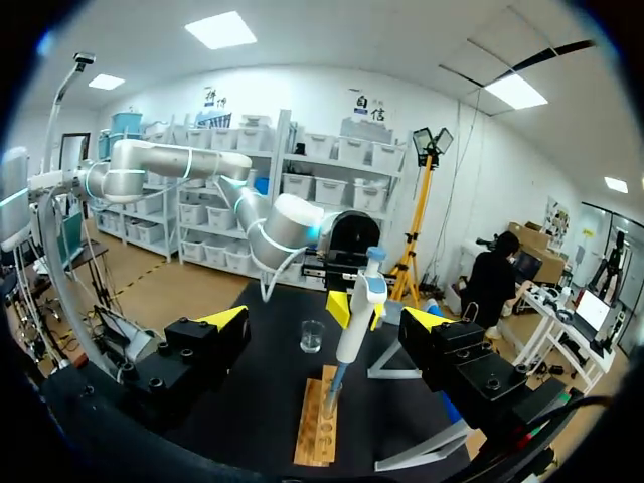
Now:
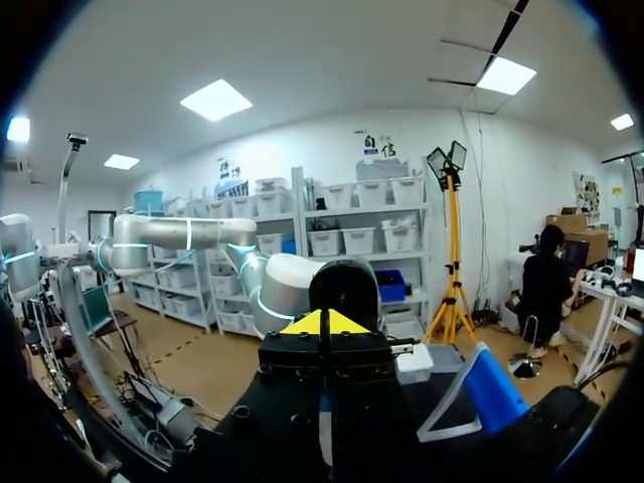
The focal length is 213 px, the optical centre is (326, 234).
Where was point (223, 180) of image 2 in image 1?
[207, 109]
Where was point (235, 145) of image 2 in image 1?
[226, 76]
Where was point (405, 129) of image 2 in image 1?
[400, 100]
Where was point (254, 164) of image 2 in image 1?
[241, 97]
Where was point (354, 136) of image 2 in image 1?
[348, 92]
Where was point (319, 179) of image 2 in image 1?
[303, 124]
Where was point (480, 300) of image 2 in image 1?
[429, 274]
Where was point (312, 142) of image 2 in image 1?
[305, 88]
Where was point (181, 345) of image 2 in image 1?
[143, 274]
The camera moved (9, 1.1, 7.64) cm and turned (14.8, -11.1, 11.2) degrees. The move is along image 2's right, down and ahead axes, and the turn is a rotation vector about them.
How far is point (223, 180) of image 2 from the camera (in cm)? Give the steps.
Match in image 1: (207, 109)
Lens distortion: too large to triangulate
Depth by eye ≈ 268.3 cm
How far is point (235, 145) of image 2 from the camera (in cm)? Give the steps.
Match in image 1: (226, 76)
Lens distortion: too large to triangulate
Depth by eye ≈ 264.0 cm
